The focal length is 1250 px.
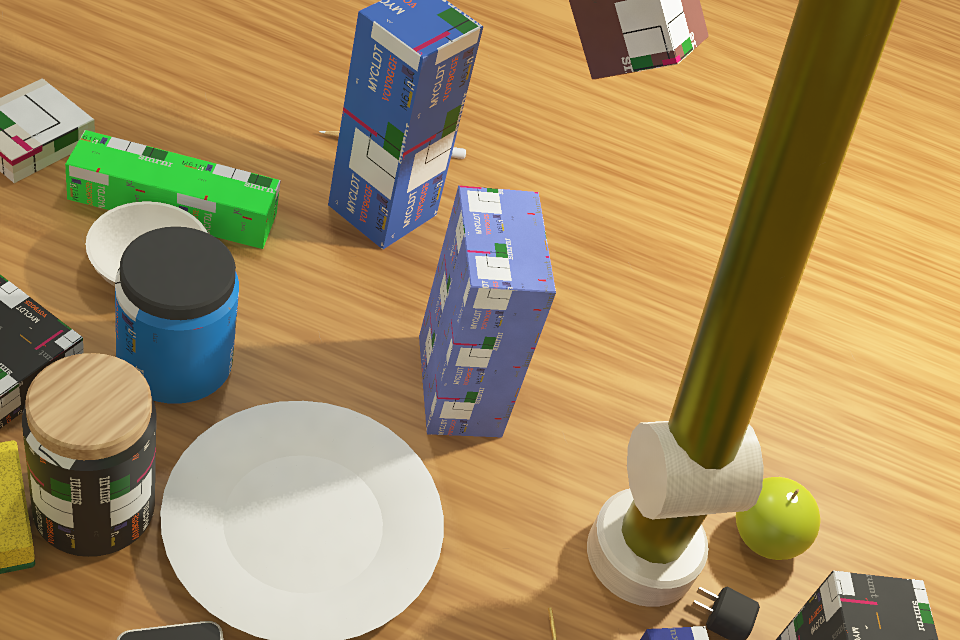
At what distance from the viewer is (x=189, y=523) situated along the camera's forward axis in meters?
0.88

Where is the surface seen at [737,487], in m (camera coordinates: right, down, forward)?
(0.171, 0.111, 0.831)

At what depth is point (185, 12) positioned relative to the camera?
1.26m

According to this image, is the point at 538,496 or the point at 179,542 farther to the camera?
the point at 538,496

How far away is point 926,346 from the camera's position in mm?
1160

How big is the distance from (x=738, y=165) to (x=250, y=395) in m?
0.58

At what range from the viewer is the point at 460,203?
90.3 centimetres

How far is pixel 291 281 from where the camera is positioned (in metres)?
1.05

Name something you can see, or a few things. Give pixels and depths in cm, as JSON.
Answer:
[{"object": "jar", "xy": [177, 312], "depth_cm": 87.1}, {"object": "box", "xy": [484, 311], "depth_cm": 87.2}]

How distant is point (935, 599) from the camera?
0.98m

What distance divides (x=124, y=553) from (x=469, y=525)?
24.7 centimetres

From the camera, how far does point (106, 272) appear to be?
3.295ft

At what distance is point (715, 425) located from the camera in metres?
0.80

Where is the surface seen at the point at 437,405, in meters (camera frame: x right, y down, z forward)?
(-0.032, 0.065, 0.951)

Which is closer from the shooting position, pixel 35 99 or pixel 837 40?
pixel 837 40

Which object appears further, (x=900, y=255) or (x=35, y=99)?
(x=900, y=255)

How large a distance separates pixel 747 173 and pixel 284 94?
606mm

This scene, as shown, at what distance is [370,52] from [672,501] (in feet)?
1.38
